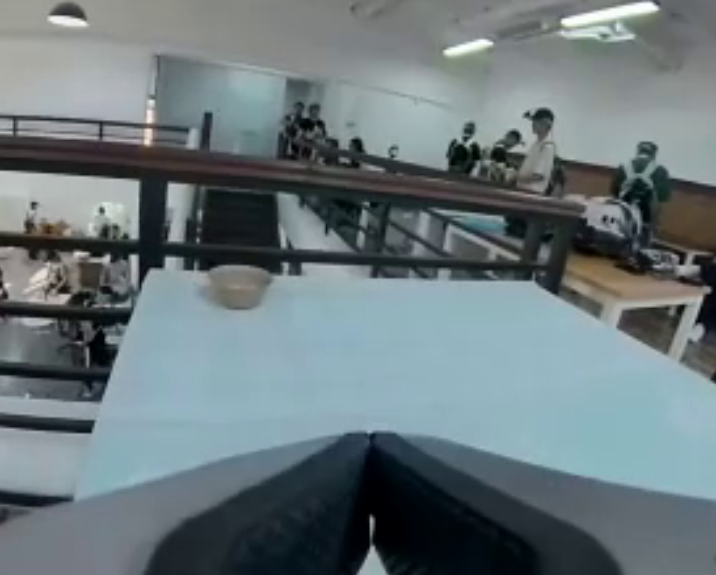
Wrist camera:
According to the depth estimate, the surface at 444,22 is 5371 millimetres from the camera.
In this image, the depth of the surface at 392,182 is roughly 998 millimetres.
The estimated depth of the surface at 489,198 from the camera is 1108 millimetres.
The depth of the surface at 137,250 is 861 millimetres.
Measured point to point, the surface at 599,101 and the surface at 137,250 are 5945 millimetres apart.
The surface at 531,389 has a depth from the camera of 583 millimetres.
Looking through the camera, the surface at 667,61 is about 3519 millimetres away.
